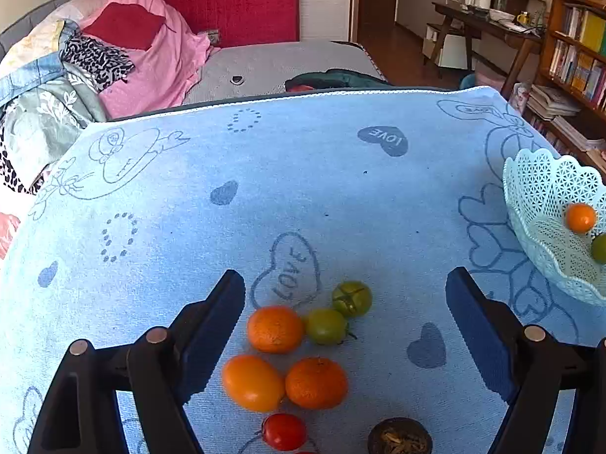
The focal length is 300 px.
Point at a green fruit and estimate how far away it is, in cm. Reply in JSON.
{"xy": [352, 297], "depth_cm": 20.4}
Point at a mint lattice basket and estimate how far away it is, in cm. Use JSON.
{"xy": [541, 184], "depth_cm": 30.7}
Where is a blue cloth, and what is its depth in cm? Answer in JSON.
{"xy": [305, 193], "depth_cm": 31.7}
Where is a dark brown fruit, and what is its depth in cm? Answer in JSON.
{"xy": [398, 442], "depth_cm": 12.9}
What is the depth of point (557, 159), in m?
0.304
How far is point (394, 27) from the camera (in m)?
4.514
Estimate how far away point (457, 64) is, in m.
2.580
